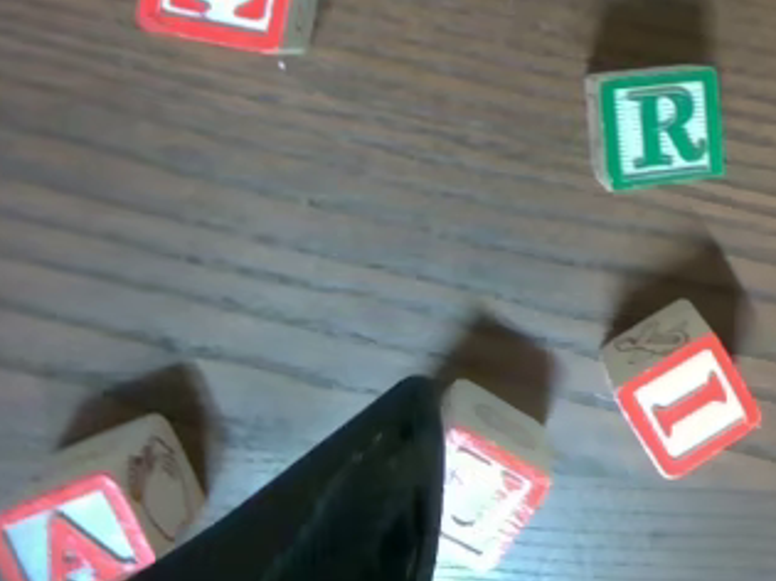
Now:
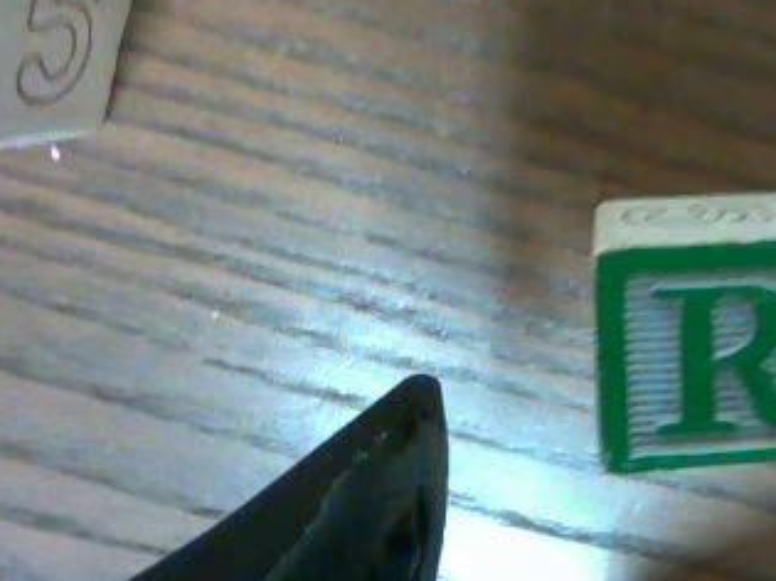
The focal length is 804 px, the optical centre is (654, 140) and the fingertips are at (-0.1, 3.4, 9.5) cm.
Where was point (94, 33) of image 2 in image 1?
out of view
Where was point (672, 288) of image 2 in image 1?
[636, 94]
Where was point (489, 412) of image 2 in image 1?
[531, 196]
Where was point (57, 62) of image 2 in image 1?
[303, 10]
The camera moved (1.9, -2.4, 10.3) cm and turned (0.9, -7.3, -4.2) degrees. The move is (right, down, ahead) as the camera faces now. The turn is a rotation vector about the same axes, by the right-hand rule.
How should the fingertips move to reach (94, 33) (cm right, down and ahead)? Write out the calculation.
In image 1: out of view, so can't triangulate
Estimated depth ≈ 10.7 cm
Right of the camera ≈ -7.6 cm
Down from the camera ≈ -1.5 cm
Offset = (right, down, depth) - fingertips = (-7.6, -1.5, 10.7) - (-0.1, 3.4, 9.5) = (-7.5, -4.9, 1.2) cm
Between the fingers? no
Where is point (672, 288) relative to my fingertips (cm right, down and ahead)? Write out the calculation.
In image 1: (636, 94)
Lens distortion: small
With the camera's turn undone = (636, 94) rotated by (-0.9, 7.3, 4.2) degrees = (742, 109)
Shift in y = 109 - 288 = -179 px
Pixels from centre = 109 - 140 = -31 px
Depth = (focal length * move down - pixels from centre * move ahead) / shift = (804 * (-2.4) - (-31) * 10.3) / (-179) = (-1929.6 - (-319.3)) / (-179) = -1610.3 / (-179) = 9.0 cm
Right of the camera = (x - centre x) * depth / focal length = (672 - 654) * 9.0 / 804 = 0.2 cm
Down from the camera = (y - centre y) * depth / focal length = (288 - 140) * 9.0 / 804 = 1.7 cm
Offset = (right, down, depth) - fingertips = (0.2, 1.7, 9.0) - (-0.1, 3.4, 9.5) = (0.3, -1.7, -0.5) cm
Between the fingers? maybe
